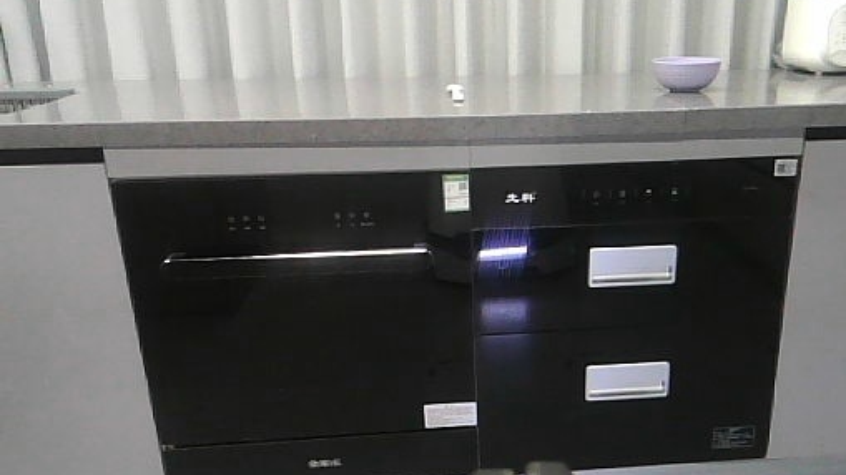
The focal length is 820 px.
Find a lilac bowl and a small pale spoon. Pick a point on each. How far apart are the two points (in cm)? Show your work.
Lilac bowl: at (685, 72), depth ≈ 155.3 cm
Small pale spoon: at (456, 90), depth ≈ 158.6 cm
Difference in the image plane ≈ 43.5 cm
Depth difference = 158.6 − 155.3 = 3.3 cm
Straight-line distance = √(difference in the image plane² + depth difference²) = √(43.5² + 3.3²) = 43.6 cm
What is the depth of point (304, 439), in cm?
156.1
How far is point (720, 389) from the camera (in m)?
1.631
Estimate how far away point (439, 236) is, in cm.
144.5
